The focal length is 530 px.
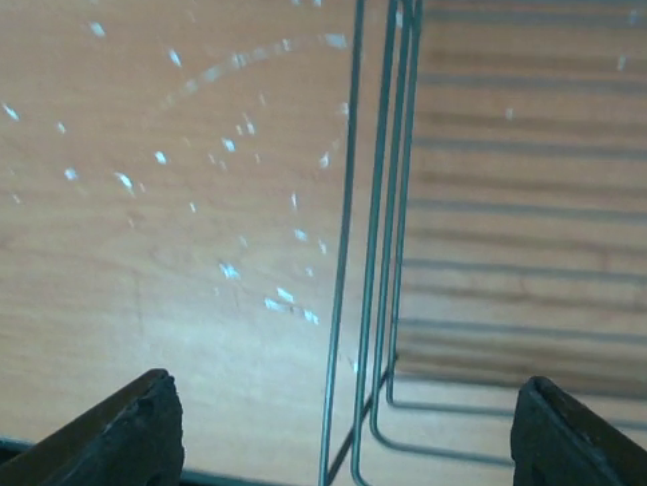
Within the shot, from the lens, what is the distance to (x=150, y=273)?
311mm

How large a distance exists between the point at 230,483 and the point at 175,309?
111 mm

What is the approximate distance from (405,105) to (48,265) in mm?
231

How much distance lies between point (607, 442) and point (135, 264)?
0.935 ft

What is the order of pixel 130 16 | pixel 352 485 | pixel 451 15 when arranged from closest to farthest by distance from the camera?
1. pixel 451 15
2. pixel 130 16
3. pixel 352 485

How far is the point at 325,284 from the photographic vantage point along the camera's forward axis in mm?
296

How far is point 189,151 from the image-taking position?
11.63 inches

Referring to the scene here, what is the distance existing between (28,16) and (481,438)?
0.353 meters

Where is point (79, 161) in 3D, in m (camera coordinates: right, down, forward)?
(-0.142, -0.048, 0.306)

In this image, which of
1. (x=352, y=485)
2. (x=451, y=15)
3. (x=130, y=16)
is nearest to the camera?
(x=451, y=15)

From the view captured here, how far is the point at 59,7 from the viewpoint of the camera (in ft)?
0.962

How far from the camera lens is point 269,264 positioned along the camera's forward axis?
0.299 m

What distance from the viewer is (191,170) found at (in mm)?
297

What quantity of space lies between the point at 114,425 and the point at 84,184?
0.268 m

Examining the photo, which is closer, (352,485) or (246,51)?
(246,51)

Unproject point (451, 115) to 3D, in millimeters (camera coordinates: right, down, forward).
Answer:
(67, -67, 270)

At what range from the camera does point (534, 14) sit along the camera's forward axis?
256 millimetres

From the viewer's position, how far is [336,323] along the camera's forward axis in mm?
293

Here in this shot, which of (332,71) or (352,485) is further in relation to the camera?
(352,485)

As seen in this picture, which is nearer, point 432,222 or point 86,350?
point 432,222

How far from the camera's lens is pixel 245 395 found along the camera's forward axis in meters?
0.314

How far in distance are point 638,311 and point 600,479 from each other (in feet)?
0.811

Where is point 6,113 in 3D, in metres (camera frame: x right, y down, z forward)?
(-0.187, -0.077, 0.308)
